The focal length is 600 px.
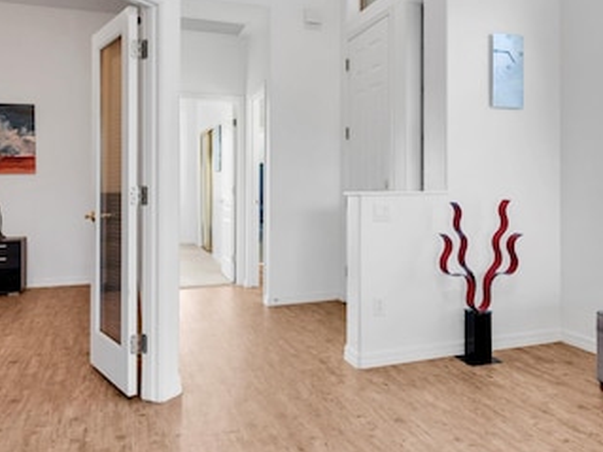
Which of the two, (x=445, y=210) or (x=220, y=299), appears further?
(x=220, y=299)

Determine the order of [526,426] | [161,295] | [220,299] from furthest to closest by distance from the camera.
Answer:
[220,299] → [161,295] → [526,426]

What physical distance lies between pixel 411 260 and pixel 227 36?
160 inches

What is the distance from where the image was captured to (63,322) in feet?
17.1

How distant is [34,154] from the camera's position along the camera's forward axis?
22.3 feet

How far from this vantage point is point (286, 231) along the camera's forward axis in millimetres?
5646

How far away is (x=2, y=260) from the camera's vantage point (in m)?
6.33

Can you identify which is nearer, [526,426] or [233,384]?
[526,426]

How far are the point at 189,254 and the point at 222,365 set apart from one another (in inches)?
241

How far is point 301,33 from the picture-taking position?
5.62m

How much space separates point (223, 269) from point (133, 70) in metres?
4.59

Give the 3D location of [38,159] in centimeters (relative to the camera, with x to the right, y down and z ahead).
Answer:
(-281, -74, 683)

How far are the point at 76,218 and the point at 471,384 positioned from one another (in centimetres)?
505

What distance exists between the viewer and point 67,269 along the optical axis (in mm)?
6966

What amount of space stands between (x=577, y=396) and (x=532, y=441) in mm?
673

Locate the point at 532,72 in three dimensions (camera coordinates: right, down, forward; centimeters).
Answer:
(162, -107, 396)

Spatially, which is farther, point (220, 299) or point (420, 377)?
point (220, 299)

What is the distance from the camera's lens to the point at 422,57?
14.9 ft

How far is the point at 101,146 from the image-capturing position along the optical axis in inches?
150

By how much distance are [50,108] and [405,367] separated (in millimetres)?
5053

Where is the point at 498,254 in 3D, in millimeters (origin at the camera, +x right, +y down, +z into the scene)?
(1268, 181, 3741)

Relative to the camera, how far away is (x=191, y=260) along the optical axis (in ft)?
29.9

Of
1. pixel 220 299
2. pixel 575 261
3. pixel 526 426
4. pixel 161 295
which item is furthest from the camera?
pixel 220 299
